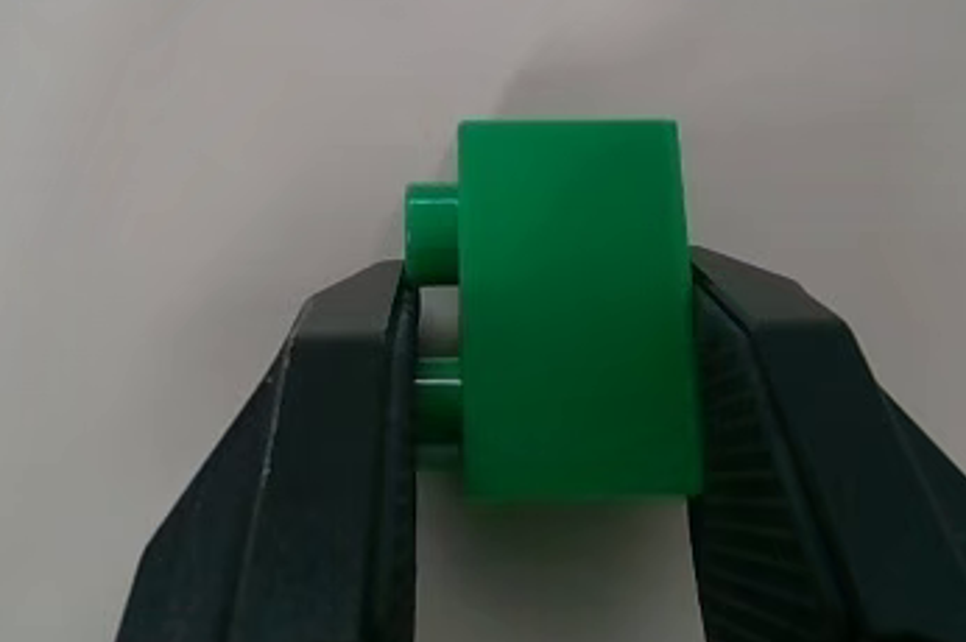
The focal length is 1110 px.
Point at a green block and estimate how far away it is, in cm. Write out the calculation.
Pixel: (570, 305)
Edge pixels: (540, 122), (562, 501)
Size in pixels = sqrt((562 - 540)^2 + (501 - 122)^2) = 380 px
Physical size: about 3.0 cm
Depth = focal length * physical size / size in pixels = 1110 * 3.0 / 380 = 8.8 cm
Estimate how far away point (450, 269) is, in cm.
9.1
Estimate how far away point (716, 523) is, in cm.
8.0
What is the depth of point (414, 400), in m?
0.085
